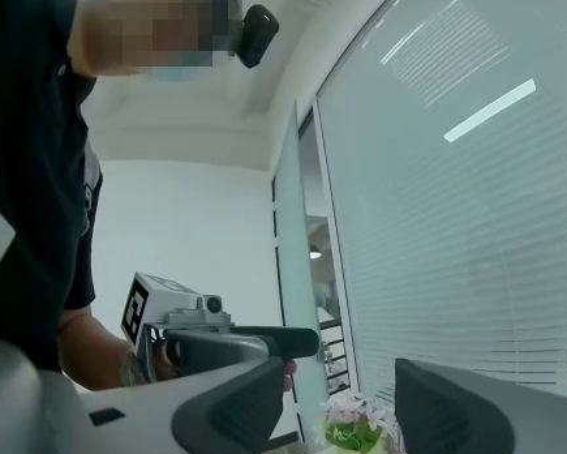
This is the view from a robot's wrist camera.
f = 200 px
Tell me how far into the scene the point at (370, 76) sits, measured from the camera. (Unit: centimetres)

63.9 centimetres

Estimate how far from the lens the point at (279, 242) is. (Unit: centimetres)

156.6 centimetres

Need depth of the point at (347, 261) from the camera. (Unit: centimetres)

71.6 centimetres

